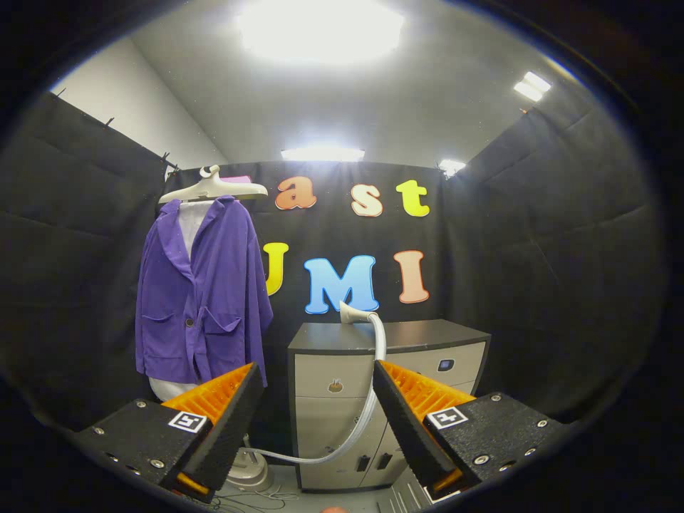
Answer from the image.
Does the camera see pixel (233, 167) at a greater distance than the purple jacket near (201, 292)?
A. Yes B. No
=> A
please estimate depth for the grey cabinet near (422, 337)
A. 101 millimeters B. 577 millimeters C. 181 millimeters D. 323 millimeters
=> B
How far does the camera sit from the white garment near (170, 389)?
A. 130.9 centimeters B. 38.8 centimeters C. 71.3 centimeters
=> B
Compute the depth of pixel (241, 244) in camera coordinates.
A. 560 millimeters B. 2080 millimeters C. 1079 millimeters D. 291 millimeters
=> A
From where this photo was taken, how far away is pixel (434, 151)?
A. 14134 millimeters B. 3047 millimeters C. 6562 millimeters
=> B
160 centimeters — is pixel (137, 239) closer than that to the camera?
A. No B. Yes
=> B
